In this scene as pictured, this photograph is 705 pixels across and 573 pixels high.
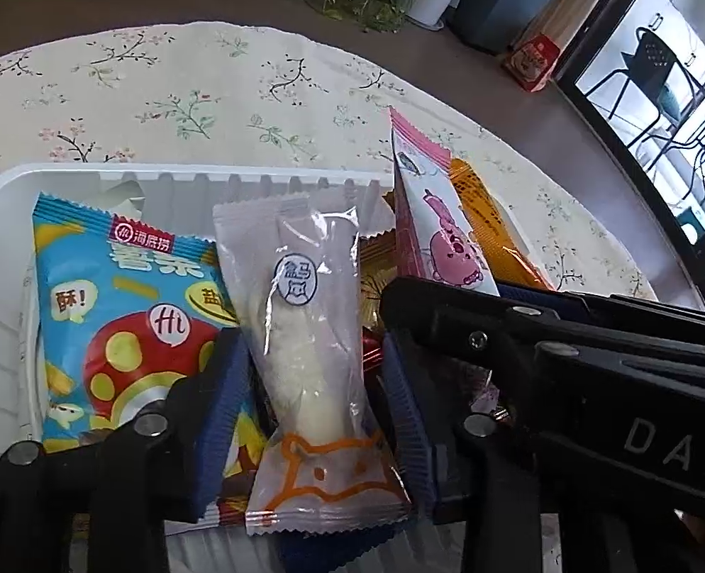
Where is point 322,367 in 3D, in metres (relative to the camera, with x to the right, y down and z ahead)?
(-0.009, 0.025, 0.132)

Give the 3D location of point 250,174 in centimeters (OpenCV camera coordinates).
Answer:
(-4.7, -5.2, 19.5)

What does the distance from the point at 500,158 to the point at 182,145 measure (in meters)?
0.286

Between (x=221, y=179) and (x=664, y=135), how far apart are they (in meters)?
3.019

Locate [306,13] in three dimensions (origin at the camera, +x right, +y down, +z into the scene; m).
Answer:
(-0.159, -1.035, 1.436)

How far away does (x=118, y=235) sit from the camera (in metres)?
0.130

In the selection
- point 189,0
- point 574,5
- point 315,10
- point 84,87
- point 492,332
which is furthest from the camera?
point 574,5

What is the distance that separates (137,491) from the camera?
0.062 m

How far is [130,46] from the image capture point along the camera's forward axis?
25.9 cm

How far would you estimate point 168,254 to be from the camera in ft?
0.456

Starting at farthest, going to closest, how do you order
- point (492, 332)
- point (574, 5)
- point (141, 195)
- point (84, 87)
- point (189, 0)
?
point (574, 5)
point (189, 0)
point (84, 87)
point (141, 195)
point (492, 332)

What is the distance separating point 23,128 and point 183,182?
0.400 ft

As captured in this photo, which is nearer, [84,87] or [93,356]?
[93,356]

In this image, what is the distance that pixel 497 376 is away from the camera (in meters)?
0.096

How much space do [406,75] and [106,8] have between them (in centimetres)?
109.0

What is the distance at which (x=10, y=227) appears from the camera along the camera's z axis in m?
0.142

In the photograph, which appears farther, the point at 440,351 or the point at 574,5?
the point at 574,5

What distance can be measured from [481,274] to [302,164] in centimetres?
17.5

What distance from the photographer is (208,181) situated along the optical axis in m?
0.185

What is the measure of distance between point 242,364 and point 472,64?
6.926ft

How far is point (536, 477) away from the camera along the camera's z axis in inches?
2.74

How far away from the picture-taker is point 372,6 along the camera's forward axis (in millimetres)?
1580

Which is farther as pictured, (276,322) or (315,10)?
(315,10)
